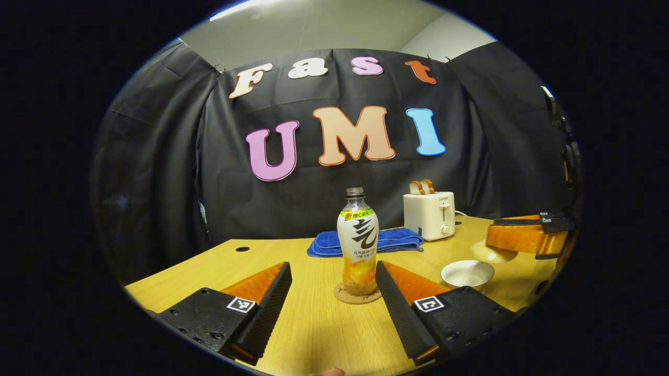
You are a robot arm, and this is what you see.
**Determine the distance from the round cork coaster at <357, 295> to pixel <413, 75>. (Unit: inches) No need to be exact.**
Best guess: 50 inches.

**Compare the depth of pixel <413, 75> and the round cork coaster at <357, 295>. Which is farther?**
The more distant is pixel <413, 75>.

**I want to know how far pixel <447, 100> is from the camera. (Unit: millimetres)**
About 700 millimetres from the camera.

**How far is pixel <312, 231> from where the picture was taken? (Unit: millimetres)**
I'd say 703 millimetres.

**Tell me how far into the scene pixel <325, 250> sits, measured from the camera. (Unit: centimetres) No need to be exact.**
44 centimetres, roughly.

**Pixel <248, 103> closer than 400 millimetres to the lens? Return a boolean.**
False

